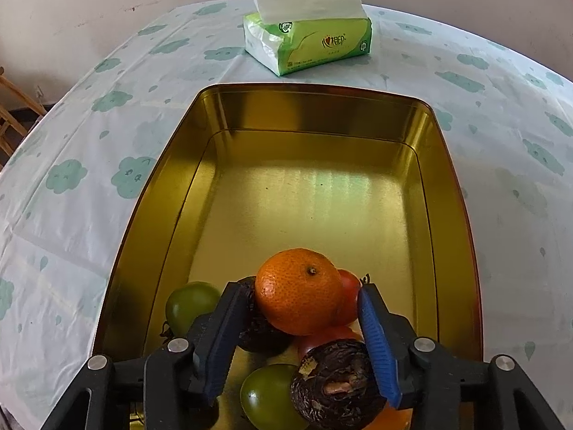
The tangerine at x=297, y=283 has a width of 4 centimetres.
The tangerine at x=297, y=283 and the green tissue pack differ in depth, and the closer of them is the tangerine.
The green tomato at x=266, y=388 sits 11 centimetres from the camera.
